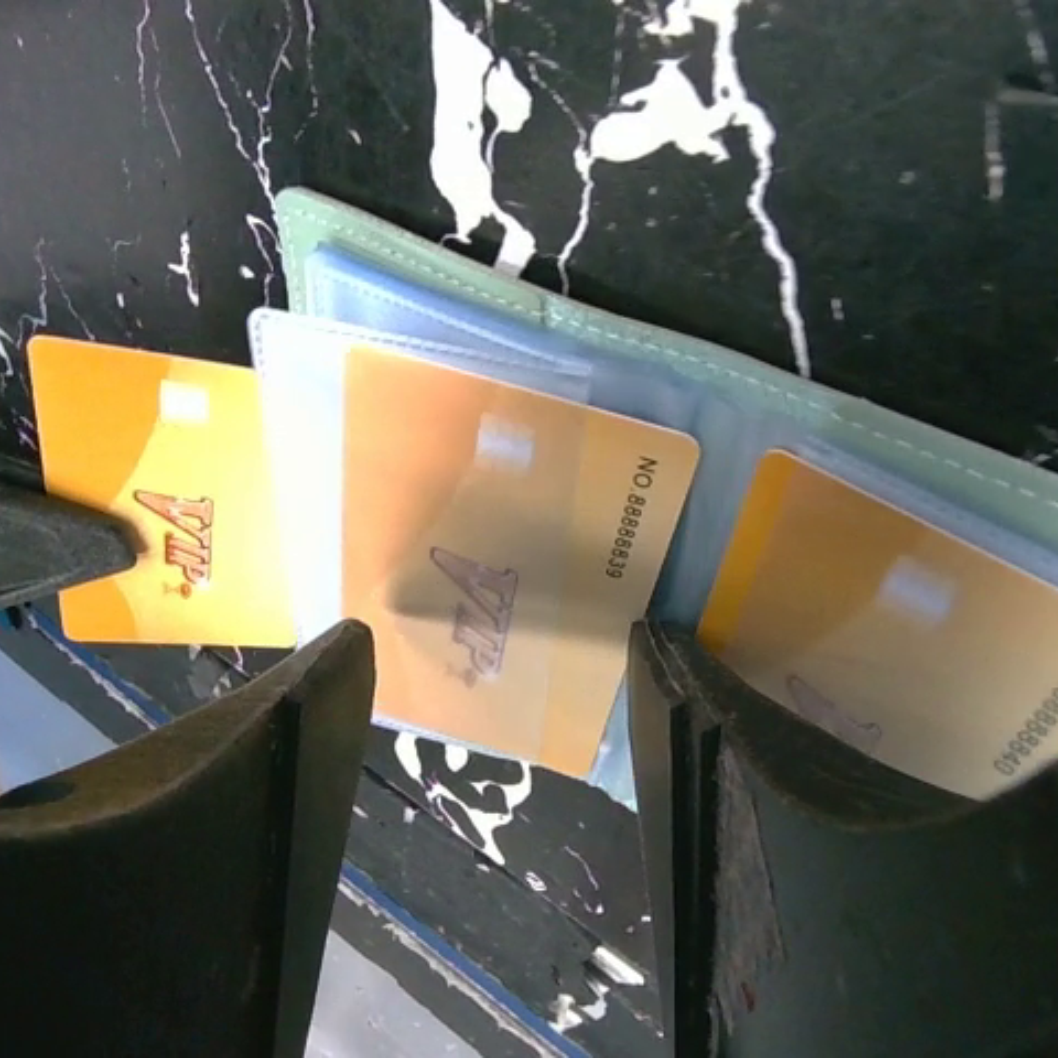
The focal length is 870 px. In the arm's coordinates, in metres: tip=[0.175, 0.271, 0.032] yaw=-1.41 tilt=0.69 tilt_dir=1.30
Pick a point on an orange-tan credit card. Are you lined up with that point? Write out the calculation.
Orange-tan credit card: pixel (964, 671)
Where the gripper would land, going straight down: (516, 619)
Gap right in the image ≈ 0.068 m
Gap up in the image ≈ 0.020 m (measured parallel to the ground, though from here the point appears below the landing spot)
Image right, in the arm's axes = (cos(yaw), sin(yaw)) = (cos(-1.41), sin(-1.41)) = (0.160, -0.987)
Image up, in the arm's axes = (-sin(yaw), cos(yaw)) = (0.987, 0.160)
Move = gap right * image right + gap up * image up = 0.068 * (0.160, -0.987) + 0.020 * (0.987, 0.160) = (0.031, -0.064) m
Goal = tip + move = (0.175, 0.271) + (0.031, -0.064) = (0.206, 0.207) m
Length of the move = sqrt(0.031^2 + (-0.064)^2) = 0.071 m
Lined up (within 0.02 m)? 0.071 >= 0.02, so no
